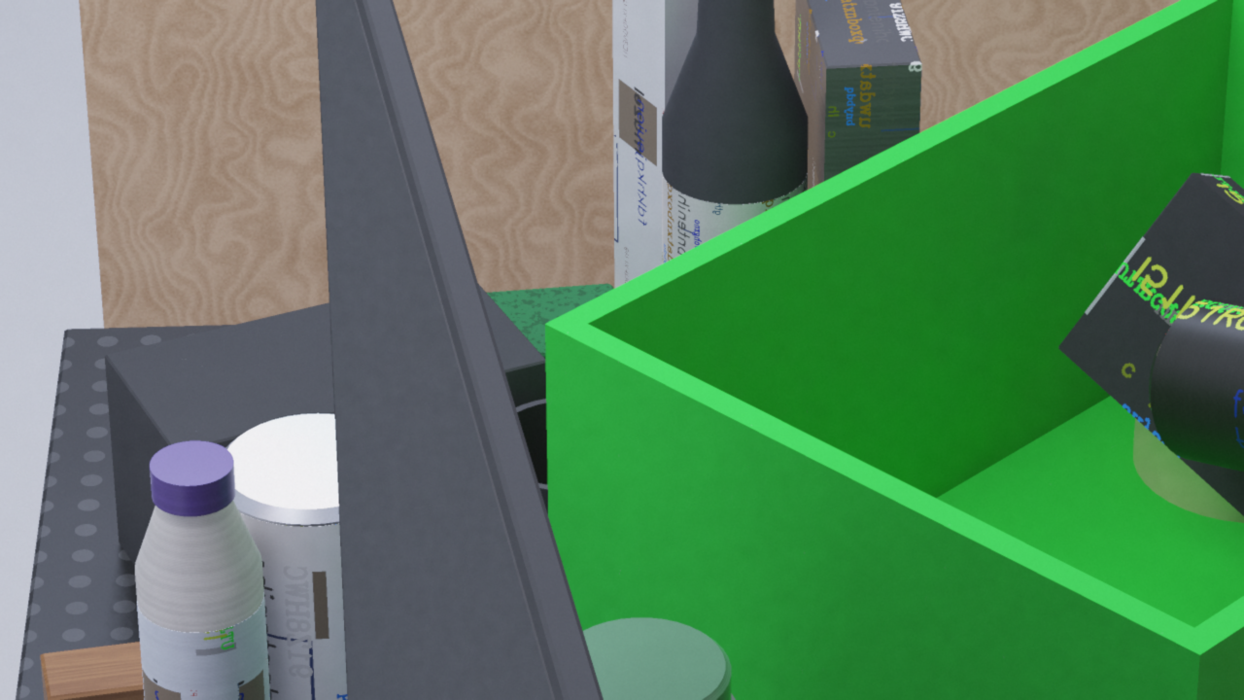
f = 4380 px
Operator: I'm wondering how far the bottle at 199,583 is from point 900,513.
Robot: about 0.26 metres
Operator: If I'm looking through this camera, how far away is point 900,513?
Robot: about 1.48 metres
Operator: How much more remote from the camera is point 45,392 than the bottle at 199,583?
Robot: about 1.83 metres
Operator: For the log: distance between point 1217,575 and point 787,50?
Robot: about 0.52 metres
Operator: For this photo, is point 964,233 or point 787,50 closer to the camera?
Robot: point 964,233
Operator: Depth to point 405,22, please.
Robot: about 2.16 metres
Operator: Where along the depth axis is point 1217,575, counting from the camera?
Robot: about 1.74 metres
